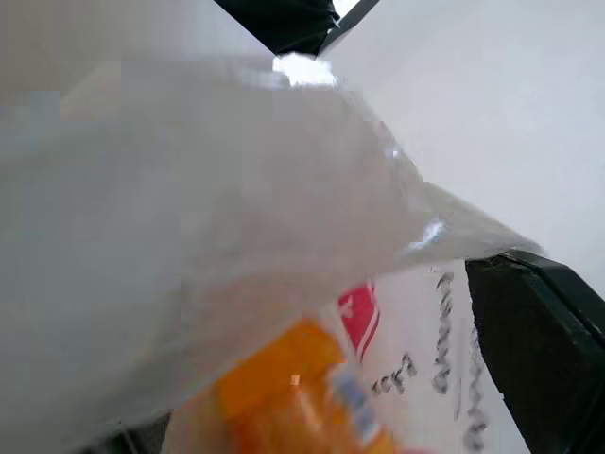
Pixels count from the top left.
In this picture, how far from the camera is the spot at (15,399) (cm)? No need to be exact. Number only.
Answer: 10
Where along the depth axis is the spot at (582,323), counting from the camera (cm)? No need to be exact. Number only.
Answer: 6
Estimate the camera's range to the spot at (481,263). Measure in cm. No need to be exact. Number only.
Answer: 9
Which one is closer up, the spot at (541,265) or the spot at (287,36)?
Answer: spot at (541,265)
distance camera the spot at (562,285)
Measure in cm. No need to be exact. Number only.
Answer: 7
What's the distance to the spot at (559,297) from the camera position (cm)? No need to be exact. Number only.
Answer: 7
